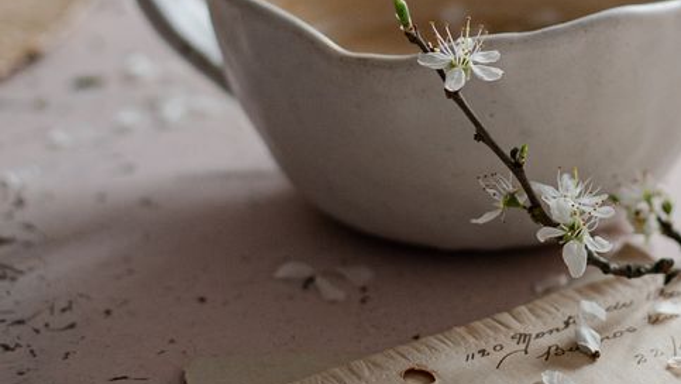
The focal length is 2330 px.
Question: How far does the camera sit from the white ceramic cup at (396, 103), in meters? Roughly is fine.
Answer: I'd estimate 0.47 m.

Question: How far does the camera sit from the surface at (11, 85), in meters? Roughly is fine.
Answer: I'd estimate 0.61 m.

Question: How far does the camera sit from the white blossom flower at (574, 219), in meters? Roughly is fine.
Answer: I'd estimate 0.45 m.

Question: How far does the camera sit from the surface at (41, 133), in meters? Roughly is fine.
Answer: I'd estimate 0.58 m.

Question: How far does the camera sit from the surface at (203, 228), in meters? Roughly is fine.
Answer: I'd estimate 0.53 m.

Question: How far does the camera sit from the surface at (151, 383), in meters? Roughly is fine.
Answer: I'd estimate 0.47 m.

